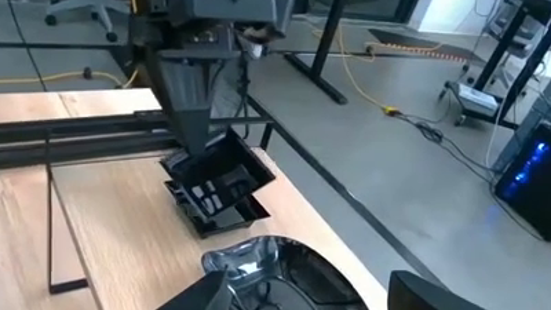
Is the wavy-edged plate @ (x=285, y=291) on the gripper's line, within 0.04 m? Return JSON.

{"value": false}

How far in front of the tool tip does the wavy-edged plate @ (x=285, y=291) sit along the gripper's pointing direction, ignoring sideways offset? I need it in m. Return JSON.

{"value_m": 0.159}

